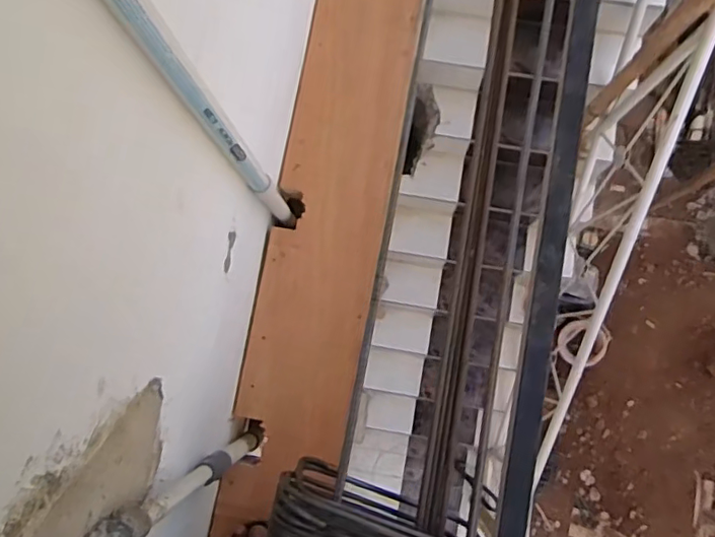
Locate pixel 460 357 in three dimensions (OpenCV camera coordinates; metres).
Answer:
(0.136, 0.116, 0.758)

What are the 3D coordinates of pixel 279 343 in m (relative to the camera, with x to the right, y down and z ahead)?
(-0.125, 0.119, 0.933)

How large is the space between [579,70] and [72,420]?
34.19 inches

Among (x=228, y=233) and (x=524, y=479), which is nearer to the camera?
(x=228, y=233)

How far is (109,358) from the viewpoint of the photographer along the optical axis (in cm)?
48.4

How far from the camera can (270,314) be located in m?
0.939

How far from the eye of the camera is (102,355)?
18.67 inches

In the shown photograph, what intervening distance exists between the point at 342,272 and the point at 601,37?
2121 millimetres

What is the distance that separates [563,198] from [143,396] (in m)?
0.643

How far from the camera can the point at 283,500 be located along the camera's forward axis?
66.4cm

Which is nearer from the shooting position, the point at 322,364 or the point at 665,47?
the point at 322,364

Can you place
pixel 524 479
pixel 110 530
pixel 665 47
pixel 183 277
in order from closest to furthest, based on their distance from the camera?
pixel 110 530, pixel 183 277, pixel 524 479, pixel 665 47

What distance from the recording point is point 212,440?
847mm

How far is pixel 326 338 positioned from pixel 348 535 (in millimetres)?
325

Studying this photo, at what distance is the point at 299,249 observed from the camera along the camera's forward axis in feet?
3.120

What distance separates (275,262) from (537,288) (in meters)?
0.415

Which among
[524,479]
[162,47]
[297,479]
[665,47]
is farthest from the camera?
[665,47]

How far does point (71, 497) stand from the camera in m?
0.464

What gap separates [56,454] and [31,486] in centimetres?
2.8

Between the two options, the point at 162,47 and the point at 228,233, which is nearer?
the point at 162,47

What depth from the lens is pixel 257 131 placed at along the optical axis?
2.765 ft

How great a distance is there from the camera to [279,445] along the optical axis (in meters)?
0.914

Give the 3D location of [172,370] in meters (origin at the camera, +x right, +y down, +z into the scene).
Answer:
(-0.200, 0.109, 0.635)
